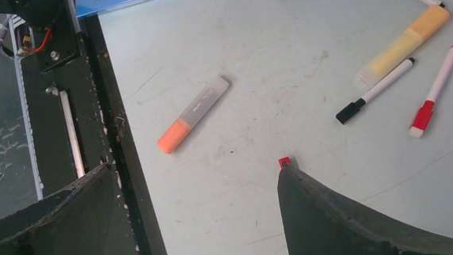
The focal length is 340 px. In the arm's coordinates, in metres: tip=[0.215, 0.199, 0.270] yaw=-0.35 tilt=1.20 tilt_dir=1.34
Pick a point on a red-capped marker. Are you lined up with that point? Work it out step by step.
Red-capped marker: pixel (422, 119)
Going straight down, the gripper lands at: (264, 208)
Offset right in the image ≈ 0.170 m
Offset up in the image ≈ 0.085 m
Image right, in the arm's axes = (cos(yaw), sin(yaw)) = (cos(-0.35), sin(-0.35)) = (0.939, -0.343)
Image up, in the arm's axes = (-sin(yaw), cos(yaw)) = (0.343, 0.939)
Move = offset right × image right + offset up × image up = 0.170 × (0.939, -0.343) + 0.085 × (0.343, 0.939) = (0.189, 0.022) m
Target = tip + move = (0.215, 0.199) + (0.189, 0.022) = (0.404, 0.221) m
Length of the move = √(0.189² + 0.022²) = 0.190 m
Lined up (within 0.02 m)? 0.190 ≥ 0.02, so no
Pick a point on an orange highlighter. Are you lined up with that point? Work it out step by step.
Orange highlighter: pixel (210, 95)
Going straight down, the gripper lands at: (264, 208)
Offset right in the image ≈ -0.059 m
Offset up in the image ≈ 0.140 m
Image right, in the arm's axes = (cos(yaw), sin(yaw)) = (cos(-0.35), sin(-0.35)) = (0.939, -0.343)
Image up, in the arm's axes = (-sin(yaw), cos(yaw)) = (0.343, 0.939)
Move = offset right × image right + offset up × image up = -0.059 × (0.939, -0.343) + 0.140 × (0.343, 0.939) = (-0.007, 0.152) m
Target = tip + move = (0.215, 0.199) + (-0.007, 0.152) = (0.208, 0.351) m
Length of the move = √((-0.007)² + 0.152²) = 0.152 m
Lined up (within 0.02 m)? 0.152 ≥ 0.02, so no
